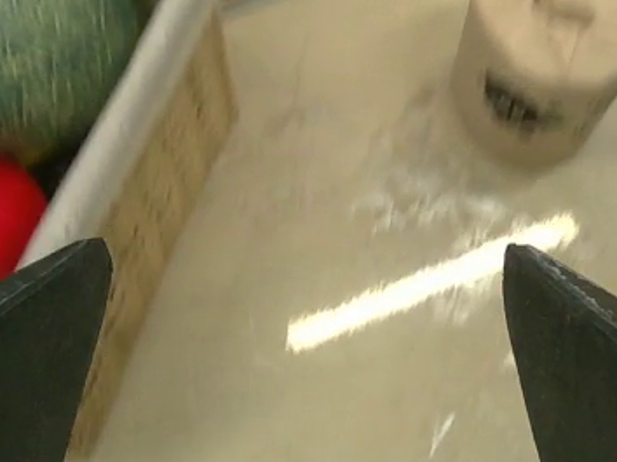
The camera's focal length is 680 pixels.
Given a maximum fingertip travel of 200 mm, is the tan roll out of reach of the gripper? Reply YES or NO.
YES
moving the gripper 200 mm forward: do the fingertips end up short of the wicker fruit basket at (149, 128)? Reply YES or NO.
NO
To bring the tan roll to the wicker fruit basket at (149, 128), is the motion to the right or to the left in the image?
Left
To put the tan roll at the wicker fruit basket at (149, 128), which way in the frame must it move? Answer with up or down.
Down
